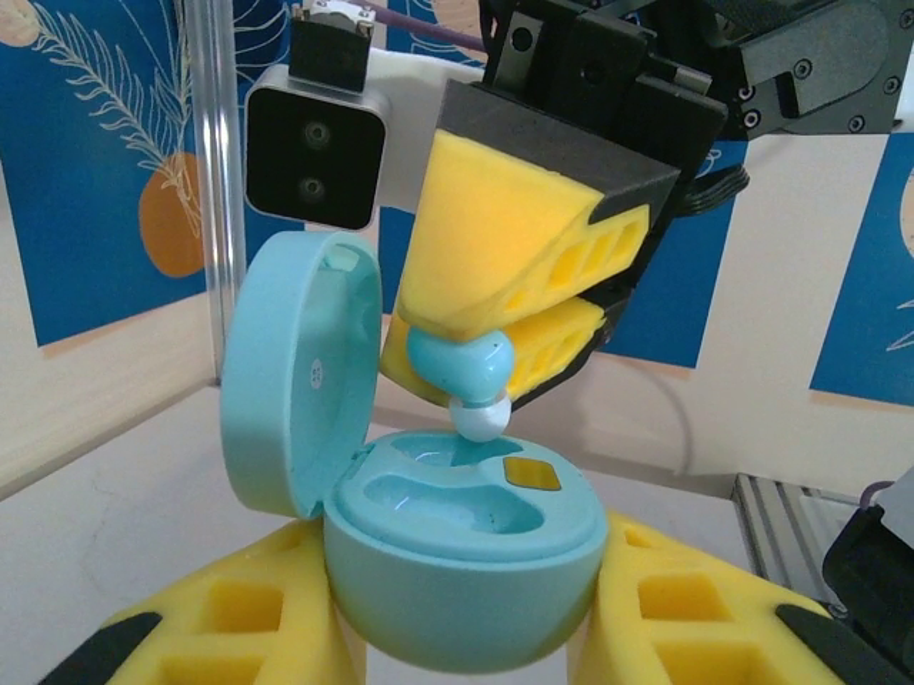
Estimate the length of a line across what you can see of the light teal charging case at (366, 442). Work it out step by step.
Real size ≈ 5.6 cm
Endpoints: (237, 305), (557, 646)
Size in pixels = sqrt((557 - 237)^2 + (646 - 305)^2) = 468 px
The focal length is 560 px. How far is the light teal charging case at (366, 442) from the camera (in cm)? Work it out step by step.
Depth = focal length * real size / size in pixels = 560 * 5.6 / 468 = 6.7 cm
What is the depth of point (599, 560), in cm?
6.9
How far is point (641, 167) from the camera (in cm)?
11.7
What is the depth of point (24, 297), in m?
0.550
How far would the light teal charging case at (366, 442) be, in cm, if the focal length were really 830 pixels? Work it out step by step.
Depth = focal length * real size / size in pixels = 830 * 5.6 / 468 = 9.9 cm
